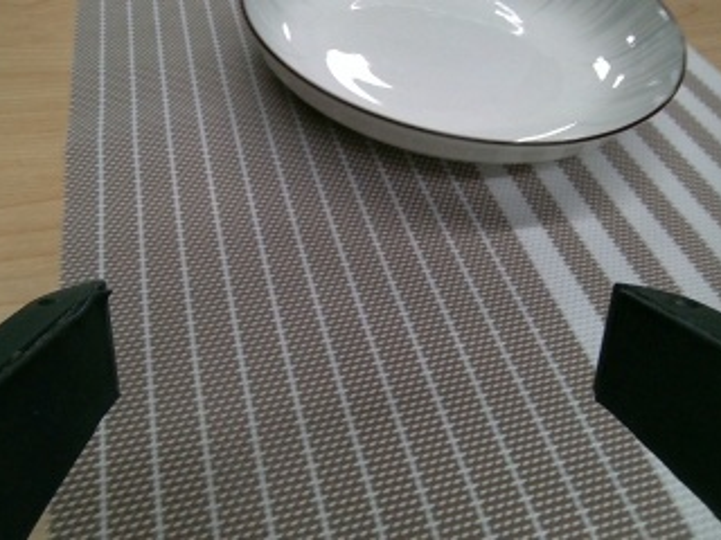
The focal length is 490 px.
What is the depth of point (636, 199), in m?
0.186
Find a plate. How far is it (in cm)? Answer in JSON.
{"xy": [505, 82], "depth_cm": 22.2}
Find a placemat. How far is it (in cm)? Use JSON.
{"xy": [361, 284], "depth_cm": 15.6}
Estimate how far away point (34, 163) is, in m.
0.178
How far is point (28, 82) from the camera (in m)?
0.202
